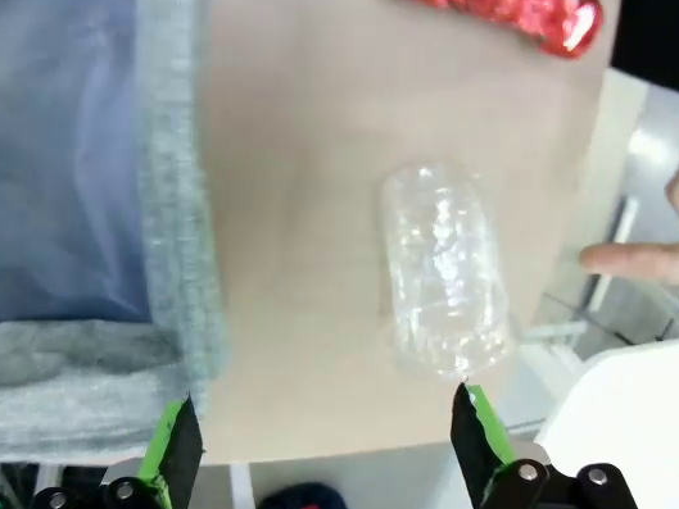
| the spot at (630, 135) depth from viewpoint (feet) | 4.4 |
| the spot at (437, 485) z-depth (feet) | 7.1 |
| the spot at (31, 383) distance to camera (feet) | 0.7 |
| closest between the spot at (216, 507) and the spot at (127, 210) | spot at (127, 210) |
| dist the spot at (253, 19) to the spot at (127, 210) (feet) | 0.4 |
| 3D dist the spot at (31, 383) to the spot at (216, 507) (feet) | 6.2 |
